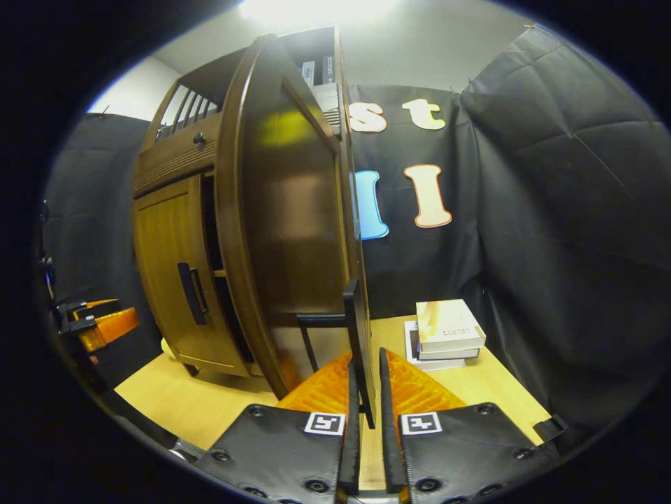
Need the farther of the point at (333,376) and the point at (393,403) from the camera.
=> the point at (333,376)
Need the farther of the point at (321,383) and the point at (390,104) from the camera.
=> the point at (390,104)
Need the farther of the point at (376,153) and the point at (404,383) from the camera.
=> the point at (376,153)
100 centimetres — is the point at (388,127) closer than that to the camera? Reply YES or NO.
=> YES
How far are the point at (376,153) and the point at (333,376) from each other?
=> around 48.6 centimetres
